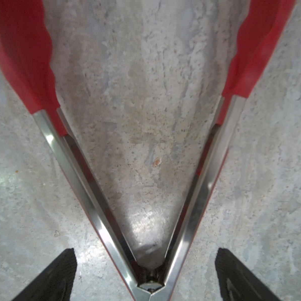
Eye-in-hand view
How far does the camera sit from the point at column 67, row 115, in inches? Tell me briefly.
Its depth is about 3.9 inches.
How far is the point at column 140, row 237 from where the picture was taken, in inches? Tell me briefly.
4.6 inches or so.
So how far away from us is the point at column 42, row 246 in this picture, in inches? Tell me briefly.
Roughly 4.5 inches.
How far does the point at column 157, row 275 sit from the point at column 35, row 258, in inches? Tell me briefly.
Straight line: 3.5 inches.
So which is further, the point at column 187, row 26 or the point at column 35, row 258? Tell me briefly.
The point at column 35, row 258.
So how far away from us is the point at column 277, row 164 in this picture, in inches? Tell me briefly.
That's 4.4 inches.
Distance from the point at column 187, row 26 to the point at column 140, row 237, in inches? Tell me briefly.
It's about 4.9 inches.
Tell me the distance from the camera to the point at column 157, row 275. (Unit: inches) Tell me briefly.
Looks like 4.5 inches.
